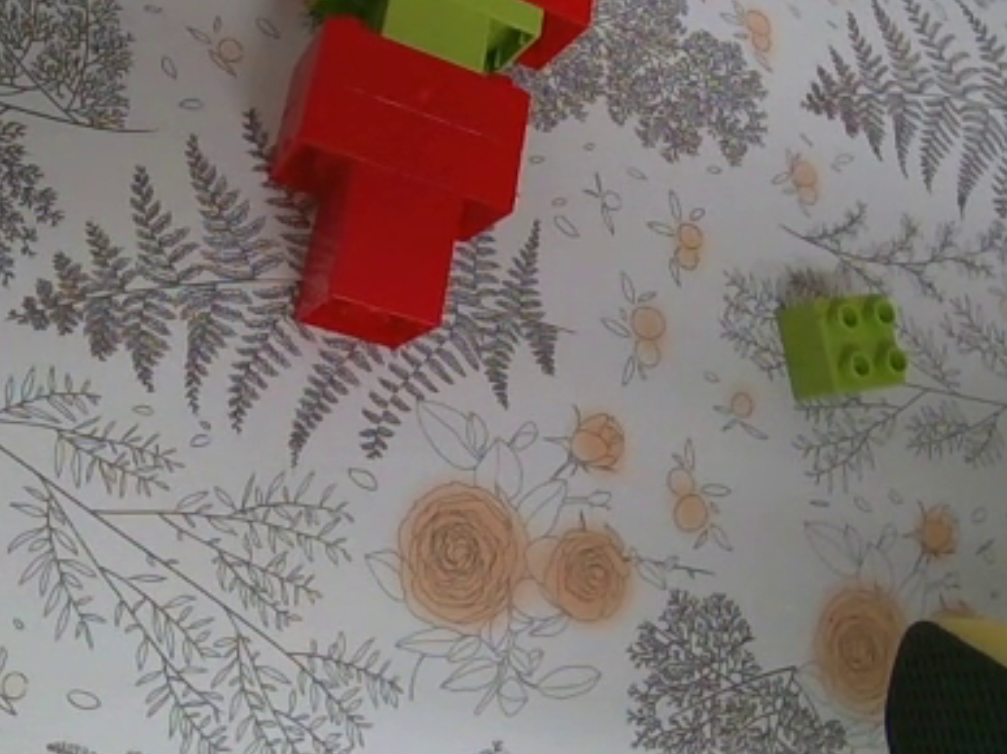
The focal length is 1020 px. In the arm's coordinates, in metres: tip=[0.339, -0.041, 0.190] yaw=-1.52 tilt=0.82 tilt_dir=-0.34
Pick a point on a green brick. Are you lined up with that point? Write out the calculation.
Green brick: pixel (839, 339)
Where the gripper would land if it went straight down: (126, 630)
Error right in the picture ~ 0.221 m
Error up in the picture ~ 0.088 m
Picture right, in the arm's axes = (cos(yaw), sin(yaw)) = (cos(-1.52), sin(-1.52)) = (0.051, -0.999)
Picture up, in the arm's axes = (-sin(yaw), cos(yaw)) = (0.999, 0.051)
Move = error right * picture right + error up * picture up = 0.221 * (0.051, -0.999) + 0.088 * (0.999, 0.051) = (0.099, -0.216) m
Target = tip + move = (0.339, -0.041) + (0.099, -0.216) = (0.438, -0.257) m
Length of the move = sqrt(0.099**2 + (-0.216)**2) = 0.238 m
Lined up (within 0.02 m)? 0.238 >= 0.02, so no
